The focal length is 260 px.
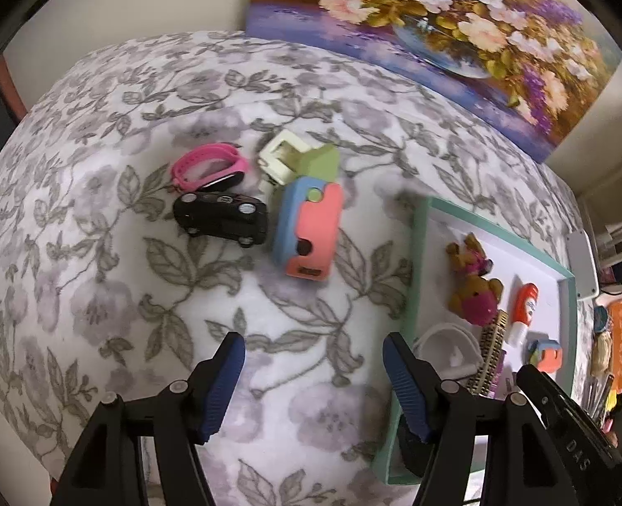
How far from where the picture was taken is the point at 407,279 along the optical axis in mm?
201

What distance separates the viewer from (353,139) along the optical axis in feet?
0.795

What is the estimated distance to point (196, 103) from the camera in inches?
9.27

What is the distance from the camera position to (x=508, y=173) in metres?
0.278

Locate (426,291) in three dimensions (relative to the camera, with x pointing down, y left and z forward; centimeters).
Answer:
(3.1, -9.7, 19.7)

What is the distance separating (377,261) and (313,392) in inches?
4.44

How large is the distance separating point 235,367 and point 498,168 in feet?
1.279

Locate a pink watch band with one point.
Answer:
(207,164)

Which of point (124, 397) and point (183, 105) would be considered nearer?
point (124, 397)

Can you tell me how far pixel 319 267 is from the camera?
17.2cm

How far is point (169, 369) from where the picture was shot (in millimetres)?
149

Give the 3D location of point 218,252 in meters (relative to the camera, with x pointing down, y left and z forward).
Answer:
(-0.001, 0.071, 0.184)

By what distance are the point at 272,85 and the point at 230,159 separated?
0.449 ft

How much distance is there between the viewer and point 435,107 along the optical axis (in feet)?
0.977

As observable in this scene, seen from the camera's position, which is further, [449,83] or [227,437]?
[449,83]

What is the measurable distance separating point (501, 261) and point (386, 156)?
0.171m

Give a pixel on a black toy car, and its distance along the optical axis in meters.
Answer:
(222, 216), 0.168 meters

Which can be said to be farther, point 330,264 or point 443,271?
point 443,271

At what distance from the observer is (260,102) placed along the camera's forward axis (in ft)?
0.748
